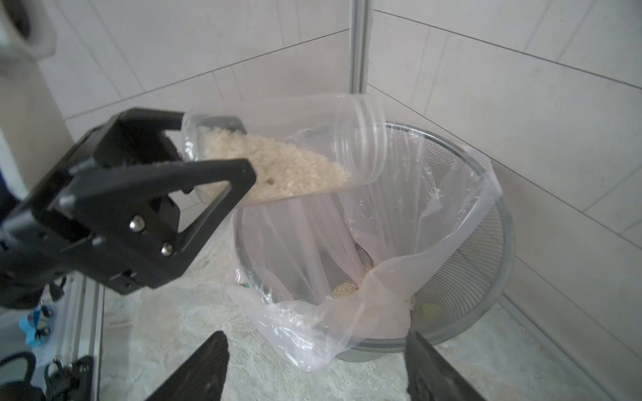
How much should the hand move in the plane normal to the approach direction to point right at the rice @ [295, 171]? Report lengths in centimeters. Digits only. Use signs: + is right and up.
[-1.1, 4.5]

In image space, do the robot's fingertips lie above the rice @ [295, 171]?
no

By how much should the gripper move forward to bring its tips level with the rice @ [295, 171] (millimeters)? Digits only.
78

